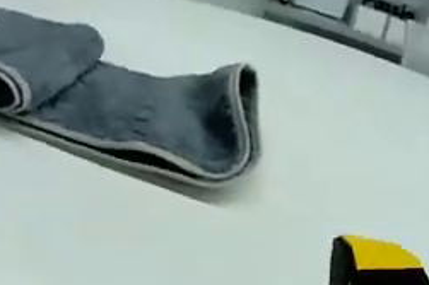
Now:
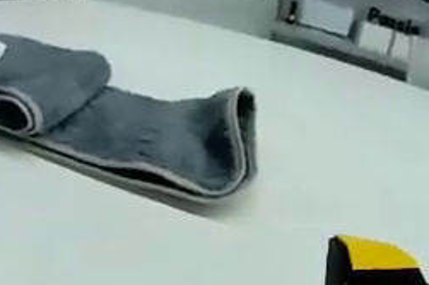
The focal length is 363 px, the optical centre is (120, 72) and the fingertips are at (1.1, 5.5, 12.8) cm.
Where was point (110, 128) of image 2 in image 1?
[103, 105]
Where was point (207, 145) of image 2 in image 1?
[207, 124]
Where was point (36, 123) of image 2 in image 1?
[24, 100]
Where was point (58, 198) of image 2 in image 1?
[51, 181]
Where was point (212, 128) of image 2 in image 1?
[213, 106]
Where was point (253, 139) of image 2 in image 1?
[256, 119]
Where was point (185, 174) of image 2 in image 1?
[186, 156]
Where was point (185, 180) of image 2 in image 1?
[186, 162]
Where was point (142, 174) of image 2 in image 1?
[140, 156]
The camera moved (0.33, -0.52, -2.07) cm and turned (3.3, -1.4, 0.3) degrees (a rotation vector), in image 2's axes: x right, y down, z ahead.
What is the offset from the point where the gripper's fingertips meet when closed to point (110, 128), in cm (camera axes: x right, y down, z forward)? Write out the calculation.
In image 1: (103, 105)
Lens distortion: small
With the camera's turn undone = (103, 105) rotated by (-3.3, 1.4, -0.3) degrees = (112, 126)
Disparity in x = 112 - 110 = 2 px, too small to triangulate
Depth ~ 35.3 cm
Right of the camera = (x - centre x) * depth / focal length = (110 - 120) * 35.3 / 363 = -1.0 cm
Down from the camera = (y - centre y) * depth / focal length = (128 - 72) * 35.3 / 363 = 5.4 cm
Offset = (right, down, depth) - fingertips = (-1.0, 5.4, 35.3) - (1.1, 5.5, 12.8) = (-2.1, -0.1, 22.5) cm
Between the fingers? no
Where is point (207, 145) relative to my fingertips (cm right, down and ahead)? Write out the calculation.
In image 1: (207, 124)
Lens distortion: too large to triangulate
Depth ~ 32.7 cm
Right of the camera ~ 8.1 cm
Down from the camera ~ 6.8 cm
Offset = (right, down, depth) - fingertips = (8.1, 6.8, 32.7) - (1.1, 5.5, 12.8) = (7.0, 1.3, 19.9) cm
Between the fingers? no
